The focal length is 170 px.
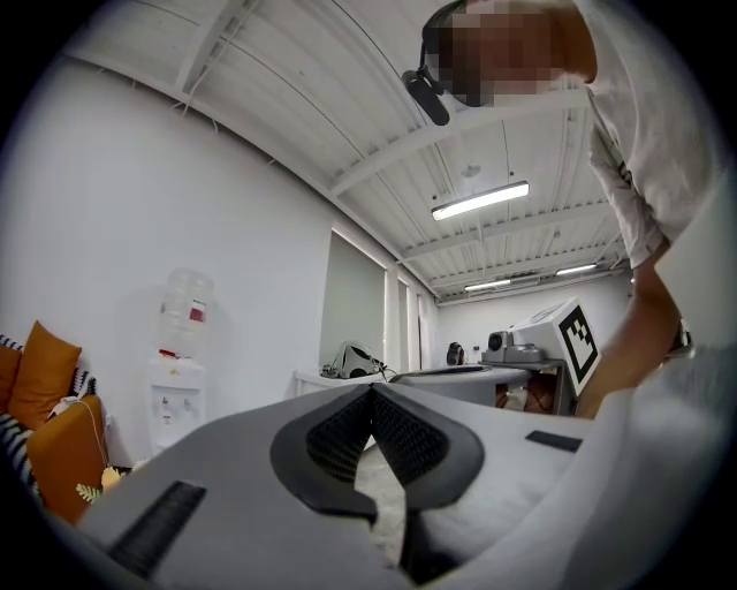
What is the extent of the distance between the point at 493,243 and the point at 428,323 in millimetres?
2491

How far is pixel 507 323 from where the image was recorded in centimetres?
417.0

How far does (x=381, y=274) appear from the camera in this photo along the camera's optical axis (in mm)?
3184

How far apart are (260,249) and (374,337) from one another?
1945 mm

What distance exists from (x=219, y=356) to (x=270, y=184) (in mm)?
1610

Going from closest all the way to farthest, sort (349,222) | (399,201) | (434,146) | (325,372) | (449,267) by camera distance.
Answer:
1. (325,372)
2. (434,146)
3. (399,201)
4. (349,222)
5. (449,267)

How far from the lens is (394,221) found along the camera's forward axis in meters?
2.622

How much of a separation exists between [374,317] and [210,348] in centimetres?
215.8

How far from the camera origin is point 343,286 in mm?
2249

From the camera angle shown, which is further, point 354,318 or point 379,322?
point 379,322

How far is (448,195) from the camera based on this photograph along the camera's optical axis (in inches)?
80.65

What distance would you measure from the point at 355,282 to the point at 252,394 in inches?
71.25

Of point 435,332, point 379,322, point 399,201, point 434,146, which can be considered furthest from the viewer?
point 435,332

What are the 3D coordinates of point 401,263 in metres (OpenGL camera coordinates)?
(0.691, 0.676, -3.673)

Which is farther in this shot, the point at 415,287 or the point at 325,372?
the point at 415,287

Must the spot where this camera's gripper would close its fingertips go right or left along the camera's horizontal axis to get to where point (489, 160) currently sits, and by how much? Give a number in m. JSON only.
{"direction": "right", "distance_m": 1.377}

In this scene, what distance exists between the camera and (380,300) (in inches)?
116.99

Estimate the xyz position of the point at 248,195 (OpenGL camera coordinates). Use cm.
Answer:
(-108.8, 89.4, -125.0)

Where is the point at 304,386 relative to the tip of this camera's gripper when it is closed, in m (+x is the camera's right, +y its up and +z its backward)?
(-0.539, -0.705, -1.173)

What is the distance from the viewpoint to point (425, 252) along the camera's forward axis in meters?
3.062

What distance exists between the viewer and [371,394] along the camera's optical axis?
10.2 cm

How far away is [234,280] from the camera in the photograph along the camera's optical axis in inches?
43.60

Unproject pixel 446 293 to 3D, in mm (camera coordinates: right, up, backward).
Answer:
(2378, 40, -5104)

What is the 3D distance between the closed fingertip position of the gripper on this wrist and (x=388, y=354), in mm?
2879

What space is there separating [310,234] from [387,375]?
1.713 m

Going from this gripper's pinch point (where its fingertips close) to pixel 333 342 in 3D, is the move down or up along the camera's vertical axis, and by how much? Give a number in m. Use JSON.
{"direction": "down", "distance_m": 0.493}
